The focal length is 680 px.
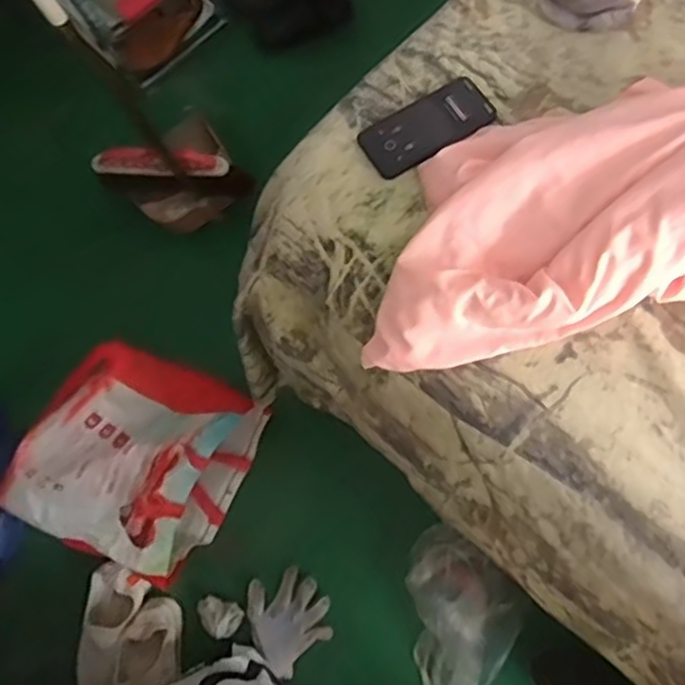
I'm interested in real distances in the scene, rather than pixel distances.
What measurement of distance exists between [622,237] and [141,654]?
1183 mm

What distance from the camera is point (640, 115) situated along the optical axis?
2.210 ft

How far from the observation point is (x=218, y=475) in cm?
148.4

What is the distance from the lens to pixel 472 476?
2.579ft

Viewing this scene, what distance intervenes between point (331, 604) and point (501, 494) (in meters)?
0.739

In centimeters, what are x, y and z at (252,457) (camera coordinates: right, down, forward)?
(-16.7, 22.7, 147.9)

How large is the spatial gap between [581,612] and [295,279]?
52.4cm

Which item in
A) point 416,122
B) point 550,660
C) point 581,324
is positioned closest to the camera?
point 581,324

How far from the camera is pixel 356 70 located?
71.41 inches

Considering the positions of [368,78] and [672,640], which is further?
[368,78]

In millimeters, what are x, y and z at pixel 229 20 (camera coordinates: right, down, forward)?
(-282, -848, 1756)

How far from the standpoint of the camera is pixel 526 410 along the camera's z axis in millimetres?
707

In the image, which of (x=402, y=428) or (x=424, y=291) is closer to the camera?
(x=424, y=291)

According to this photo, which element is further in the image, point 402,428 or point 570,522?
point 402,428

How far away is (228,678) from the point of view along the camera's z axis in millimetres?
1265

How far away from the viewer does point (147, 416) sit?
1.485 meters

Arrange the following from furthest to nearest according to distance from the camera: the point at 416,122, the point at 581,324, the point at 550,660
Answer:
the point at 550,660 > the point at 416,122 > the point at 581,324

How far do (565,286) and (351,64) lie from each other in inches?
54.03

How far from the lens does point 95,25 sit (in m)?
1.536

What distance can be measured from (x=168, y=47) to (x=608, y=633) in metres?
1.629

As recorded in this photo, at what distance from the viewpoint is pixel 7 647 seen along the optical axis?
1.729 metres

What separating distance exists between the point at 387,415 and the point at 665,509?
33.6 cm

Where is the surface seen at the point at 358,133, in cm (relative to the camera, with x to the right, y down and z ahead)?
(2.5, -26.2, 82.5)
